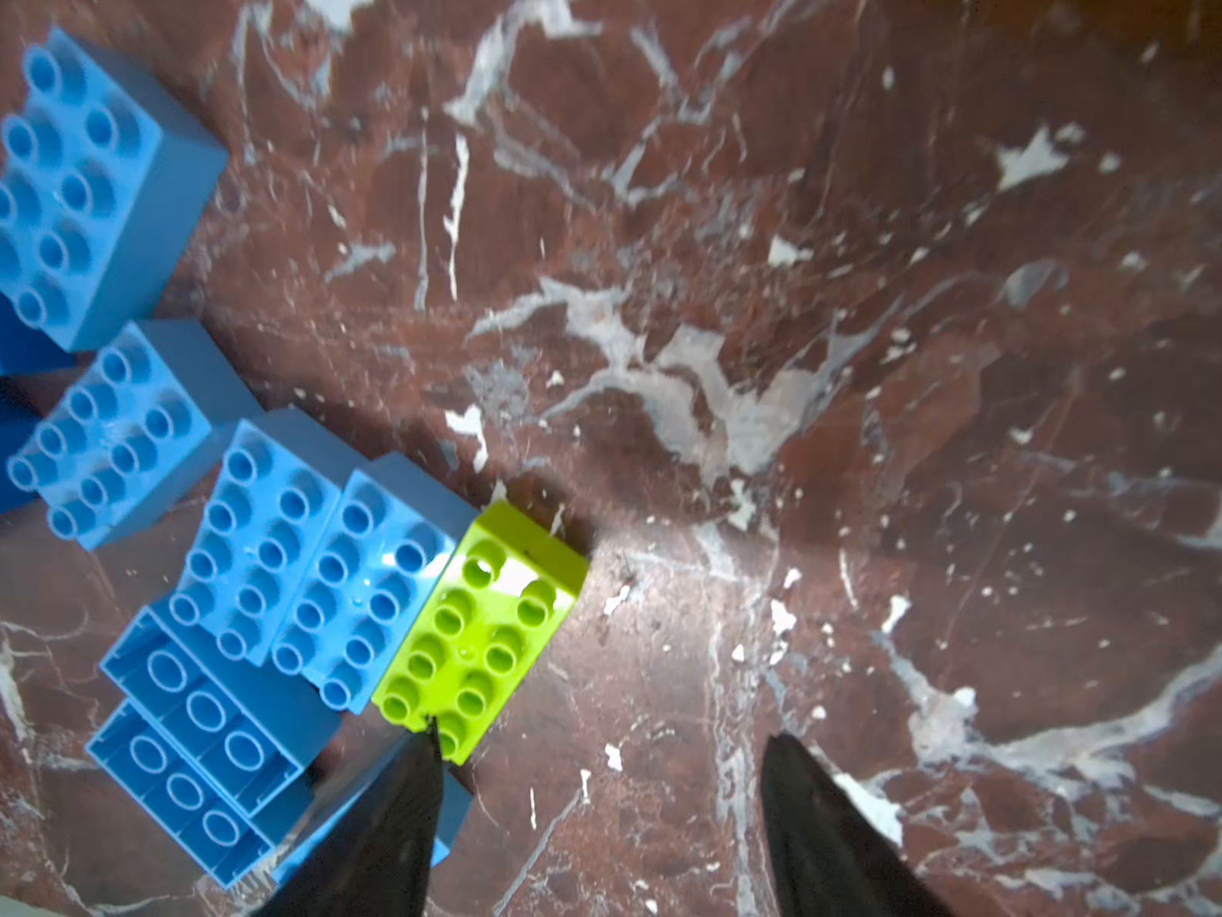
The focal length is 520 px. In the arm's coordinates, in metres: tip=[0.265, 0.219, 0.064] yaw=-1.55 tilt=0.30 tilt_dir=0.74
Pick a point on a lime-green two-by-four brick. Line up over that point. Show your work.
Lime-green two-by-four brick: pixel (479, 635)
Spot straight below the gripper: (628, 601)
Offset right in the image: about -0.037 m
Offset up in the image: about -0.003 m
Image right, in the arm's axes = (cos(yaw), sin(yaw)) = (cos(-1.55), sin(-1.55)) = (0.021, -1.000)
Image up, in the arm's axes = (-sin(yaw), cos(yaw)) = (1.000, 0.021)
Move = offset right * image right + offset up * image up = -0.037 * (0.021, -1.000) + (-0.003) * (1.000, 0.021) = (-0.004, 0.037) m
New position = tip + move = (0.265, 0.219) + (-0.004, 0.037) = (0.261, 0.256) m
Length of the move = sqrt((-0.004)^2 + 0.037^2) = 0.037 m
Lined up to begin with (within 0.02 m)? 0.037 >= 0.02, so no
